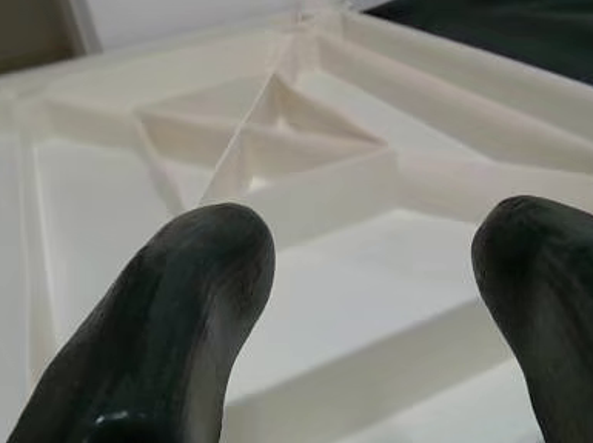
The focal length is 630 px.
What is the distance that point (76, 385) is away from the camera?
2.42 inches

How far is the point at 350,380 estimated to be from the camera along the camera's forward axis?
0.511 ft

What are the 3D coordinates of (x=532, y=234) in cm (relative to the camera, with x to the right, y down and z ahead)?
(3.1, 0.2, 8.1)

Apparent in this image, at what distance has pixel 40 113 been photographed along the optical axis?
425 millimetres

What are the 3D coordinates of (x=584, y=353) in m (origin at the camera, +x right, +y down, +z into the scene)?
(0.032, 0.014, 0.068)

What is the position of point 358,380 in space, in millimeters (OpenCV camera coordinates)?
(15, 39, 156)

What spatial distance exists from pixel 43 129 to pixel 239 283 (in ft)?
1.24

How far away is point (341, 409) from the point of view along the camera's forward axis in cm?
15.7

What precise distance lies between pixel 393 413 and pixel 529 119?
195 millimetres

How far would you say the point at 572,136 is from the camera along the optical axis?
282 mm

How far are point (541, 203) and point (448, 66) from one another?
321mm

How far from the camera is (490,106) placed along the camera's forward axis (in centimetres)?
32.4

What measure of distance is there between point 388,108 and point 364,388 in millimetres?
277

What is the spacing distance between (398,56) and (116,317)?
0.42m

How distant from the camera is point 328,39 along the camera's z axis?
20.23 inches

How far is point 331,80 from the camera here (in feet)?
1.60

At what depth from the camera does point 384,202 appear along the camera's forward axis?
27.2 cm
